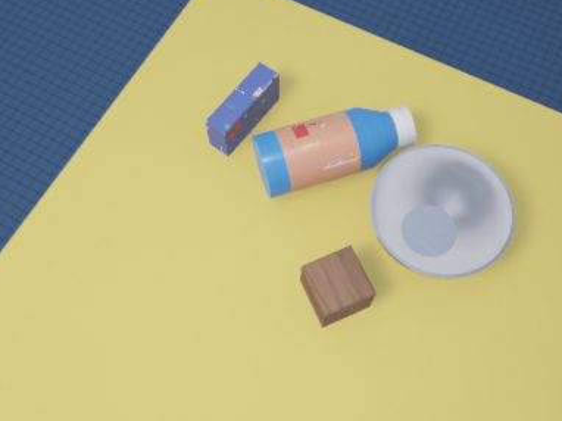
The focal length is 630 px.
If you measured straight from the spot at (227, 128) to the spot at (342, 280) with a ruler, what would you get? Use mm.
134
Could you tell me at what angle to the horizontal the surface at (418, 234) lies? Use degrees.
0
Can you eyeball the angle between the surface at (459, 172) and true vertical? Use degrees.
29
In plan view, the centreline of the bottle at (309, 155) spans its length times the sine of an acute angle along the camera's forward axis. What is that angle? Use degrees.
18
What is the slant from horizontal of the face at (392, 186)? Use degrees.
59
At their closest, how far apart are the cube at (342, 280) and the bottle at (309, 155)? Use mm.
54
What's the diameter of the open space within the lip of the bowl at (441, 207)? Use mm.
89
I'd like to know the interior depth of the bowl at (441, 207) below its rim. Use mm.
41
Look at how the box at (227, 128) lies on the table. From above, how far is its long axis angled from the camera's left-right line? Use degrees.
53
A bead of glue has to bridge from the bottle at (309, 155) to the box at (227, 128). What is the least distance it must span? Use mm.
13
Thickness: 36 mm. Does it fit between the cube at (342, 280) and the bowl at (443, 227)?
No.
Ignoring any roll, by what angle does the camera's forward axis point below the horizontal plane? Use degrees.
67
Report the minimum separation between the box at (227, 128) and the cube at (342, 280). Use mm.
109
